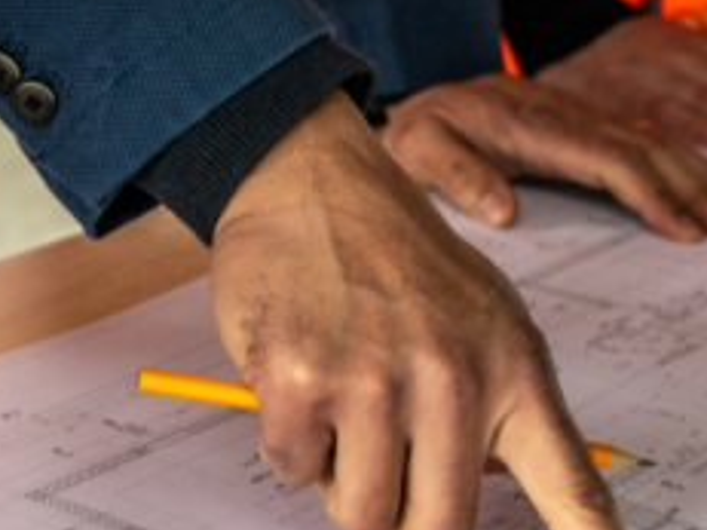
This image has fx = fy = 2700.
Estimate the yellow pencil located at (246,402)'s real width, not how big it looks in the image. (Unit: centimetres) The physical width of the yellow pencil located at (246,402) comes out to 0.6 cm.
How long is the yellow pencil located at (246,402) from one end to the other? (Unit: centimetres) The object referred to as the yellow pencil located at (246,402) is roughly 16.7 cm long.
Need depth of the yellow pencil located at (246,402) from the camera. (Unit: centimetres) The yellow pencil located at (246,402) appears at a camera distance of 85.8 cm.
